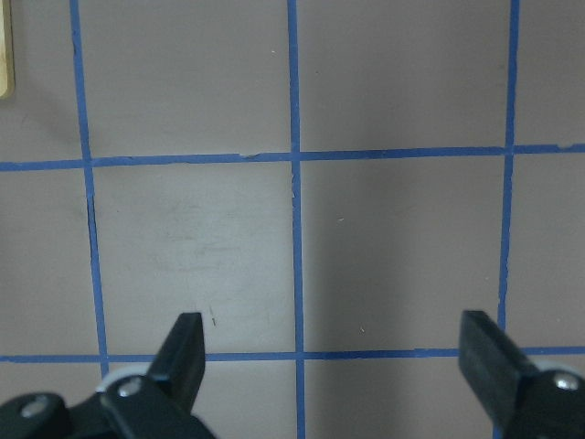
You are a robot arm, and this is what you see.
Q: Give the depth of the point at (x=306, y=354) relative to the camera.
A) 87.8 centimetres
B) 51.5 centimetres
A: B)
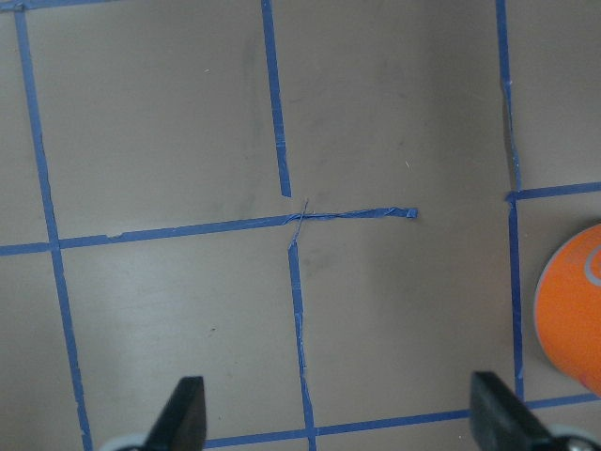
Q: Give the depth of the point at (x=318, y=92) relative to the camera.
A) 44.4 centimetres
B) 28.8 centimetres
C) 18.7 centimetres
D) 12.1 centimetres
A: A)
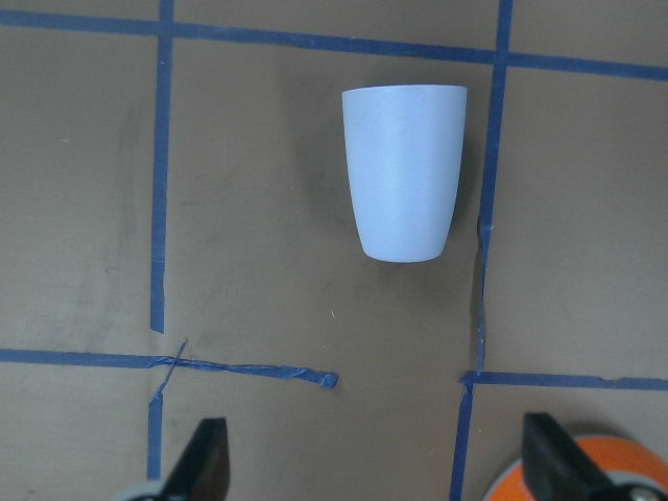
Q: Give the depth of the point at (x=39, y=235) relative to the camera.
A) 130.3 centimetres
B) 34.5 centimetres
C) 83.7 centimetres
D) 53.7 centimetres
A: B)
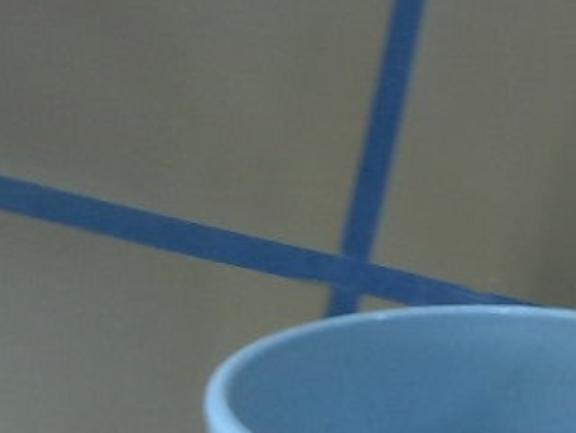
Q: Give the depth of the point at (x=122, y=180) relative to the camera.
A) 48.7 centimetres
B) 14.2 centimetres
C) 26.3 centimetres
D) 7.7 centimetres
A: C)
